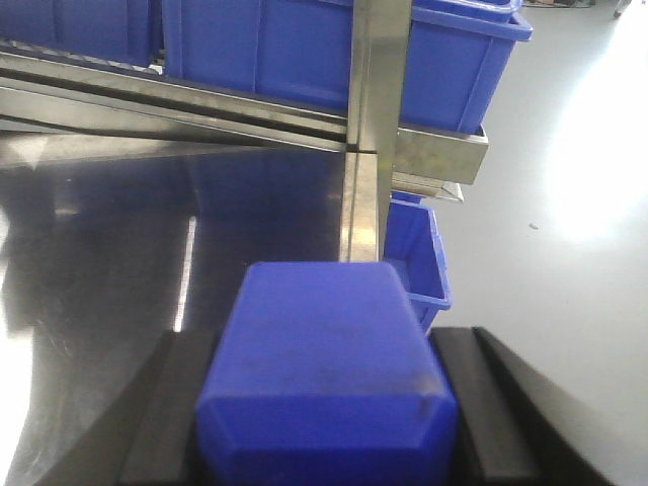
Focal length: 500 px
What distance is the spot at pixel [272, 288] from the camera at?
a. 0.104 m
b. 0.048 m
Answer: a
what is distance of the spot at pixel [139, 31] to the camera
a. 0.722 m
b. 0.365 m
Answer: a
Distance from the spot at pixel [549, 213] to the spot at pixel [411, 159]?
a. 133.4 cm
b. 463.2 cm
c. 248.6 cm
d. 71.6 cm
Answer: a
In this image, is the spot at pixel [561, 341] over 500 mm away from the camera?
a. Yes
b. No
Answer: a
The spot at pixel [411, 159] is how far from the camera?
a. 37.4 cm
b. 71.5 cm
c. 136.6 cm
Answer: b
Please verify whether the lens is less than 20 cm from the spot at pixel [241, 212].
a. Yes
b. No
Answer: b
